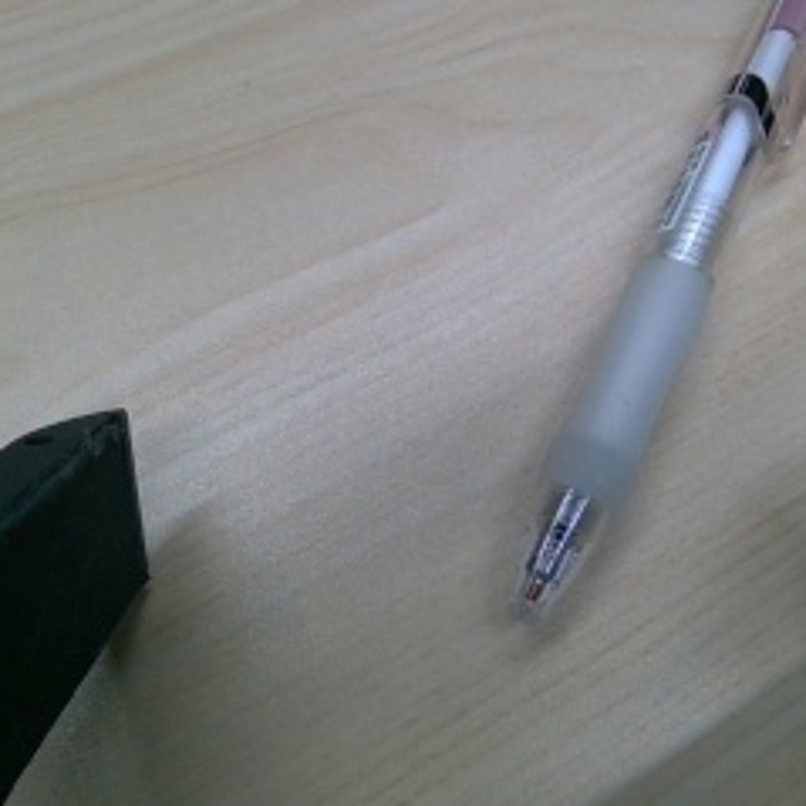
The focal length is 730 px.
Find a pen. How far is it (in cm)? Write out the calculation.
Position in the image: (601, 440)
Edge pixels: (632, 280), (702, 313)
Span in the image = sqrt((702 - 632)^2 + (313 - 280)^2) = 77 px
Real span: about 1.1 cm
Depth = focal length * real span / span in the image = 730 * 1.1 / 77 = 10.4 cm
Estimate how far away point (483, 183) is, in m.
0.127
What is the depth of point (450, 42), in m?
0.143
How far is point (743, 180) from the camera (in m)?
0.122
